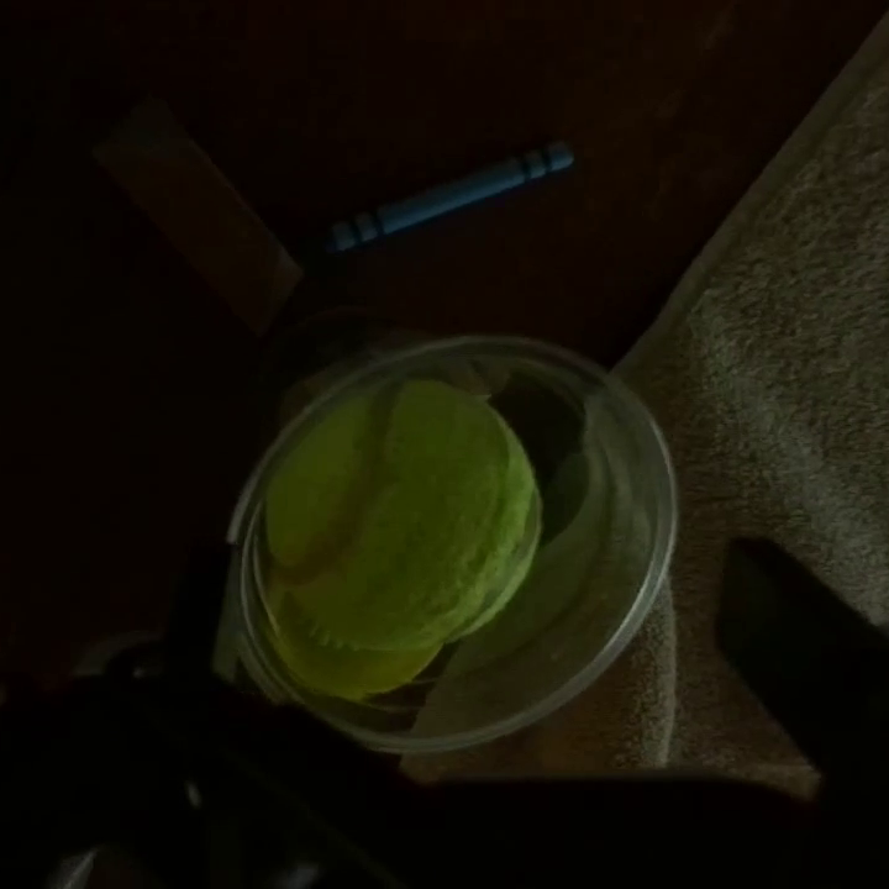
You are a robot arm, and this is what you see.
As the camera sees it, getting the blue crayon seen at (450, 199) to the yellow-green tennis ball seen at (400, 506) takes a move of 2.2 cm left, 8.4 cm down and 7.7 cm back.
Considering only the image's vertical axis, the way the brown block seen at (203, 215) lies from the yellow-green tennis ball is up.
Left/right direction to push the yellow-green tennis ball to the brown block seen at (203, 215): left.
